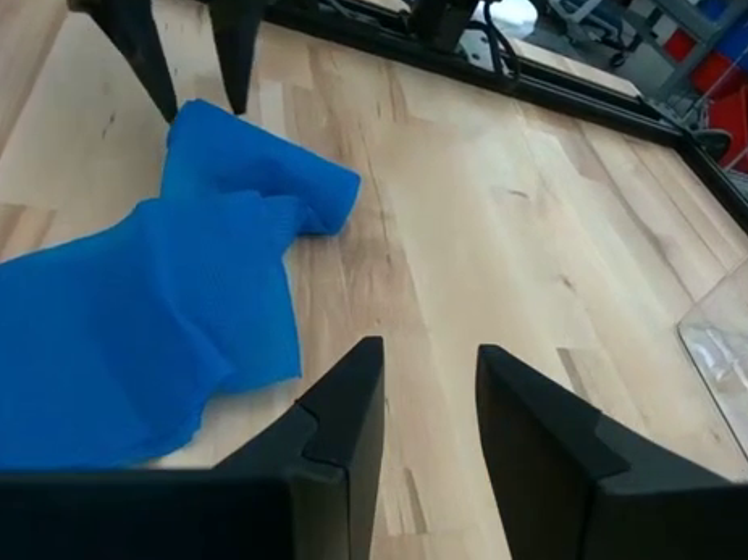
Q1. In the wrist cam, what up/down offset separates the end effector's pointing axis from the blue cloth at pixel <49, 360>?
(a) 46 millimetres up
(b) 46 millimetres down
A1. b

Q2. How far forward must the end effector still travel before its fingertips draw even with the blue cloth at pixel <49, 360>?
(a) 137 millimetres
(b) 77 millimetres
A2. b

Q3. Lateral offset direction of the blue cloth at pixel <49, 360> relative to the TCP: left or right?
(a) left
(b) right
A3. a

